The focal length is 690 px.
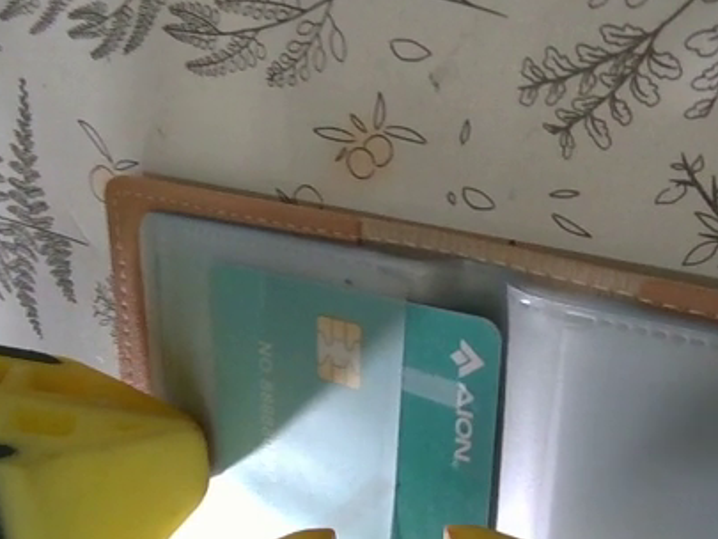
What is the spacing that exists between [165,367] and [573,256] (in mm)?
85

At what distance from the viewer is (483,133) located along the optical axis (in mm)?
98

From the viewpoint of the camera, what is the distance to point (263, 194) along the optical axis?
0.123 metres

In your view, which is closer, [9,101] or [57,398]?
[57,398]

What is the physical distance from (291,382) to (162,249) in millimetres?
37

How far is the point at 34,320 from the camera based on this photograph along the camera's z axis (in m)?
0.173

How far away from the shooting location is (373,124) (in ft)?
0.353

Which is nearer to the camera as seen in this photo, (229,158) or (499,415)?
(499,415)

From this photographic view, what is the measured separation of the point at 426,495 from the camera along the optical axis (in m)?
0.110

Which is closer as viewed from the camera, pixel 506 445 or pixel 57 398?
pixel 506 445

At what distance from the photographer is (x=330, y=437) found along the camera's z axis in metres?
0.119

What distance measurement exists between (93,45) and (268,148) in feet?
0.151

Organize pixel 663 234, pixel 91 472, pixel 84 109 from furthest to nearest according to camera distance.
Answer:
pixel 84 109 > pixel 91 472 > pixel 663 234

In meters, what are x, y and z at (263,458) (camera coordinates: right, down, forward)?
(-0.018, 0.035, 0.128)

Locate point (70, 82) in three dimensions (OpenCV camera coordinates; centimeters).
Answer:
(-5.9, -3.8, 14.3)

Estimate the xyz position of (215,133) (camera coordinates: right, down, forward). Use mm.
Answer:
(-26, -24, 125)

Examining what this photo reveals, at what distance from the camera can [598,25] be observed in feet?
0.284

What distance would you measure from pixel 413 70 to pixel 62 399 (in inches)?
3.26

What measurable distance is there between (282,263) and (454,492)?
4.7cm

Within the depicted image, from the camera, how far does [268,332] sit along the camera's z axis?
0.122 meters

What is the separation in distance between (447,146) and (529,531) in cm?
6.0

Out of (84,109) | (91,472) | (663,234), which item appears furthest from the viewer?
(84,109)

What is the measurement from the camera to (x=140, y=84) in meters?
0.132
